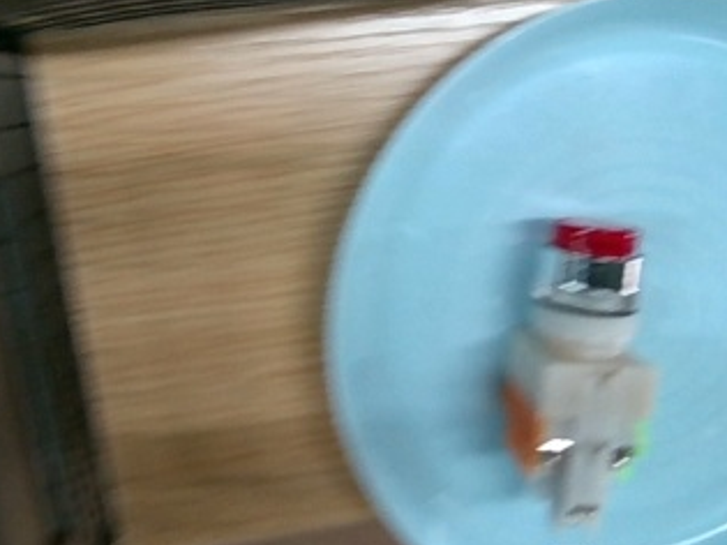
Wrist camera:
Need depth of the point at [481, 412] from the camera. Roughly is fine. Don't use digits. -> two hundred seventy-seven millimetres
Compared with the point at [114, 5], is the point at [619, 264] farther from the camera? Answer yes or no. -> yes
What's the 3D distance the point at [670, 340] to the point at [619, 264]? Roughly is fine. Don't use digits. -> thirty-eight millimetres
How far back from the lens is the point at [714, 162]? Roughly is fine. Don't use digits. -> two hundred sixty-nine millimetres
